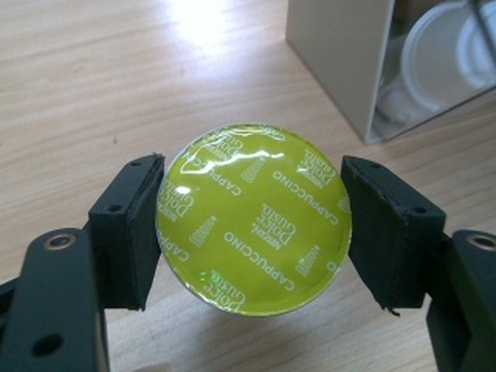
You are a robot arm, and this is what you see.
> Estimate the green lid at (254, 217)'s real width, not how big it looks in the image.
4.8 cm.
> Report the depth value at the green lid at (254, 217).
8.0 cm.
